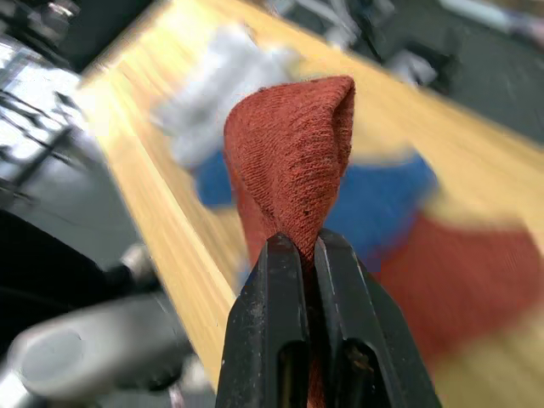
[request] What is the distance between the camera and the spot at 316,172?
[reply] 8.5 centimetres
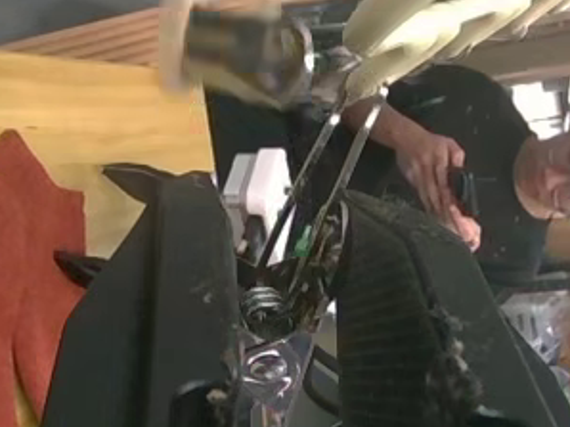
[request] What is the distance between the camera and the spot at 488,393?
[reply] 6.4 centimetres
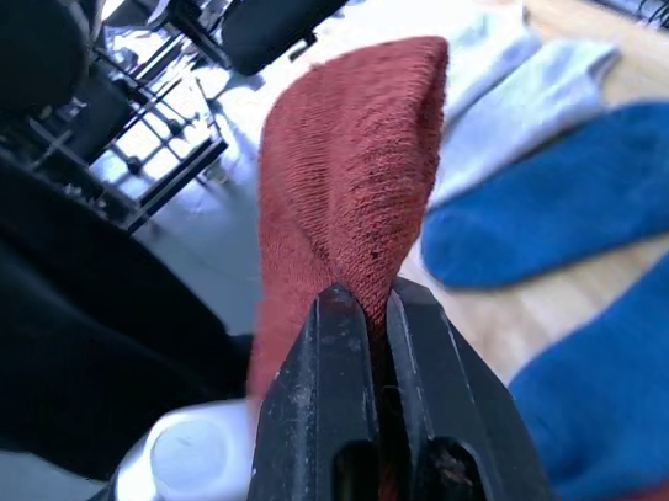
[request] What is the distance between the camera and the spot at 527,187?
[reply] 30.3 centimetres
